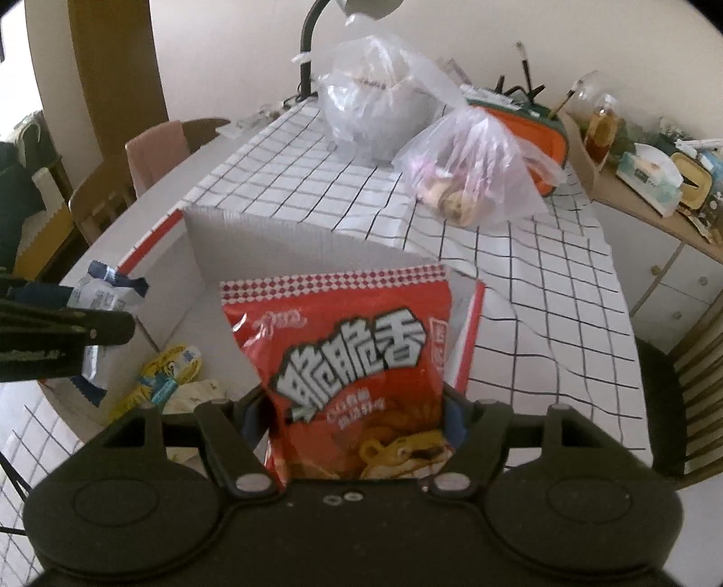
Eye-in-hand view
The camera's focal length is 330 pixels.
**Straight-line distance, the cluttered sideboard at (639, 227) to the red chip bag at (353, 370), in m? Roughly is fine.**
approx. 0.73 m

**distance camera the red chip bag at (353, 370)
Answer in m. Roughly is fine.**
approx. 0.11 m

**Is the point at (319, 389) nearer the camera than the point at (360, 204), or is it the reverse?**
the point at (319, 389)

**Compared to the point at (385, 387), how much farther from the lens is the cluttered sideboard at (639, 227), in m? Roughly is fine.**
approx. 0.39 m

